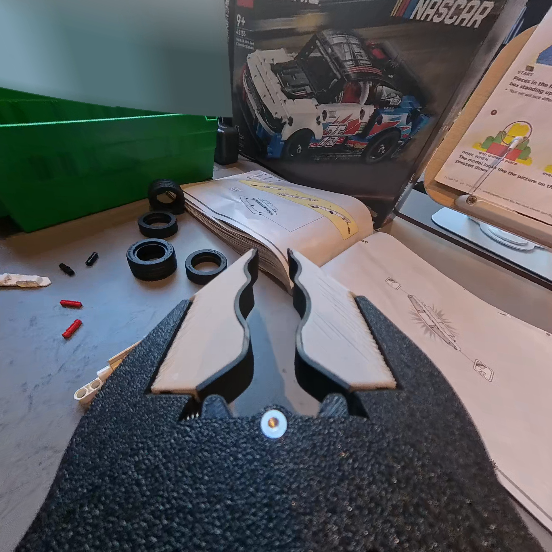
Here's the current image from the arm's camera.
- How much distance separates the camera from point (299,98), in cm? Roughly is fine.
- About 37 cm from the camera.
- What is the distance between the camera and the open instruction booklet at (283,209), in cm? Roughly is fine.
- That's 30 cm.
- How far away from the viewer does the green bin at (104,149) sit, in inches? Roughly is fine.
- Its depth is about 10 in.
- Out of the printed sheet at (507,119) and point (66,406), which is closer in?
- Point (66,406), I think.
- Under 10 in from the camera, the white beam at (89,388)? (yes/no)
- yes
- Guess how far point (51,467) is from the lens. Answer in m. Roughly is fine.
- Around 0.13 m.
